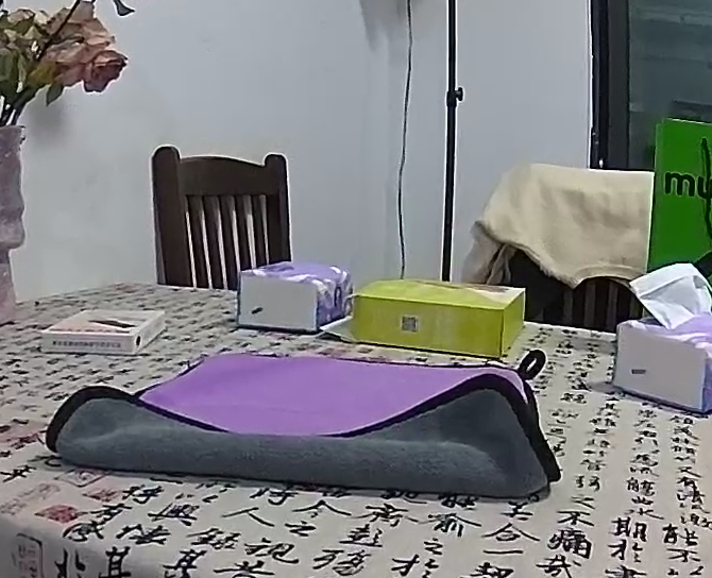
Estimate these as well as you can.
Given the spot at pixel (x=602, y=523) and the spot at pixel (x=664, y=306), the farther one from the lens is the spot at pixel (x=664, y=306).
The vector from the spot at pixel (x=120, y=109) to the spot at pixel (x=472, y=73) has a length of 49.3 inches.
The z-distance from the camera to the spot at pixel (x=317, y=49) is 75.0 inches.
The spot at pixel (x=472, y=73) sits 87.6 inches from the camera.
